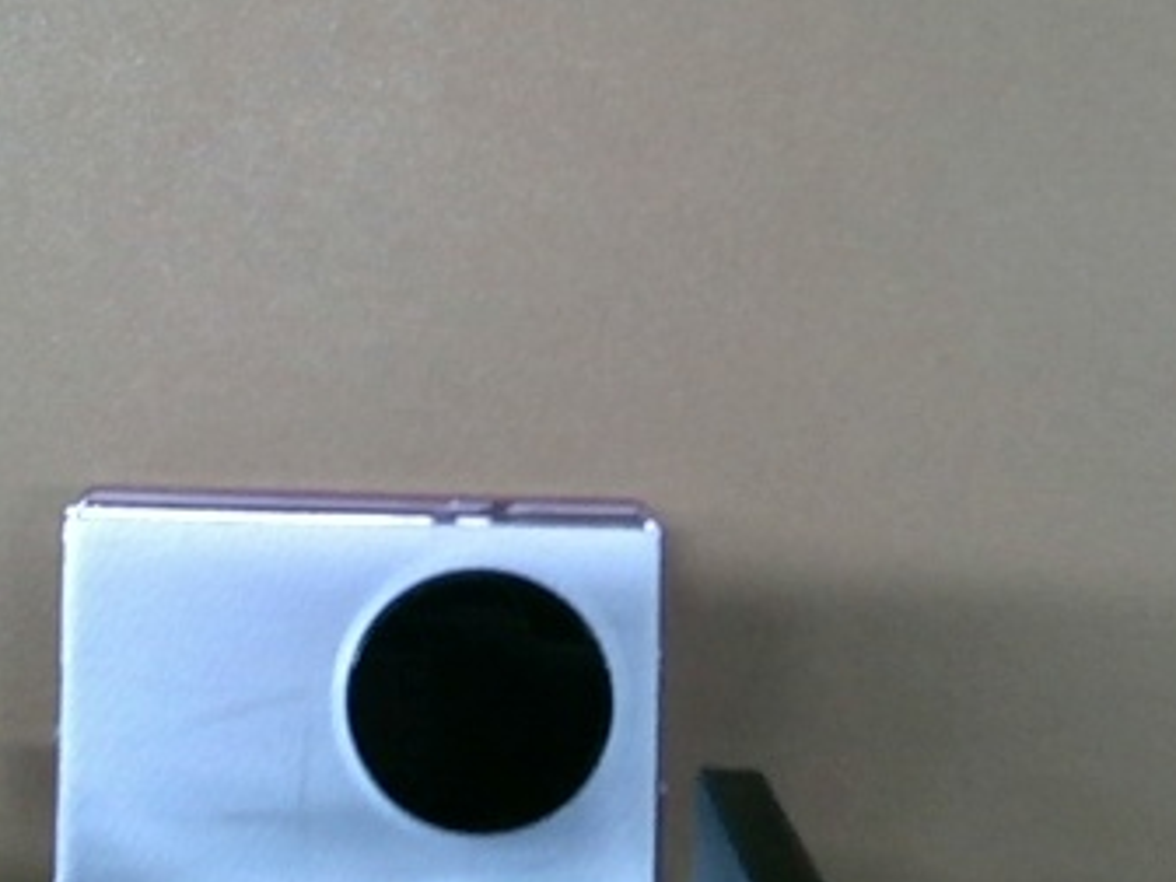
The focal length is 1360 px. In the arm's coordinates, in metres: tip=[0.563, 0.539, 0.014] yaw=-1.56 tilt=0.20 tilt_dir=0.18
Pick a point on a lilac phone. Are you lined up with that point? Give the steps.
Lilac phone: pixel (358, 817)
Where the gripper would land: (308, 802)
Gap right in the image ≈ 0.006 m
Gap up in the image ≈ 0.002 m
Image right, in the arm's axes = (cos(yaw), sin(yaw)) = (cos(-1.56), sin(-1.56)) = (0.011, -1.000)
Image up, in the arm's axes = (-sin(yaw), cos(yaw)) = (1.000, 0.011)
Move = gap right × image right + gap up × image up = 0.006 × (0.011, -1.000) + 0.002 × (1.000, 0.011) = (0.002, -0.006) m
New position = tip + move = (0.563, 0.539) + (0.002, -0.006) = (0.565, 0.533) m
Length of the move = √(0.002² + (-0.006)²) = 0.006 m
Lined up (within 0.02 m)? 0.006 < 0.02, so yes
